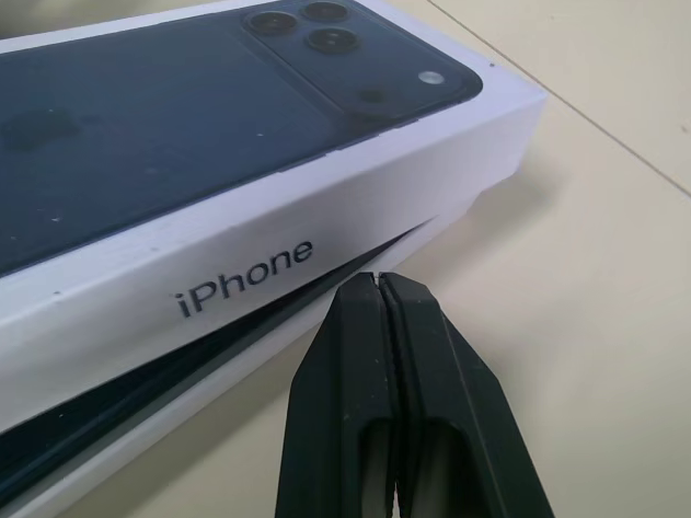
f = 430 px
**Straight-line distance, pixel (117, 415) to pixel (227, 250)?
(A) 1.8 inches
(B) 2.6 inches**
(A)

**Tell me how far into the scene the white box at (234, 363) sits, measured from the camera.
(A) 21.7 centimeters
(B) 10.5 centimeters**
(B)

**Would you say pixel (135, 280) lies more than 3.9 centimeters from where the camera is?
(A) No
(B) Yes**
(B)

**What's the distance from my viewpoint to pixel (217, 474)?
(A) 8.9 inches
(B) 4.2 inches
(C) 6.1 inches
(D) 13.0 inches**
(B)

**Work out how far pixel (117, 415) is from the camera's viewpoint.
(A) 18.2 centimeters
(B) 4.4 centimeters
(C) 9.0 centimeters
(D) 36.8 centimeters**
(C)

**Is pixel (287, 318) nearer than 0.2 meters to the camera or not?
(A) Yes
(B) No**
(A)

